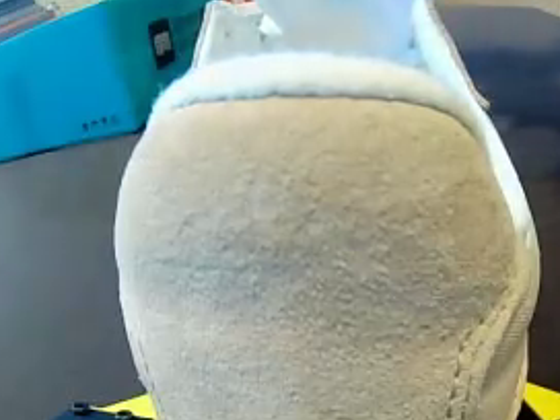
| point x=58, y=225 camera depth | 0.296 m |
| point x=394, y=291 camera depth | 0.049 m |
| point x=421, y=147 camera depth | 0.048 m |
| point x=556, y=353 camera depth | 0.129 m |
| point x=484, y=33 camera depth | 0.580 m |
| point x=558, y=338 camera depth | 0.134 m |
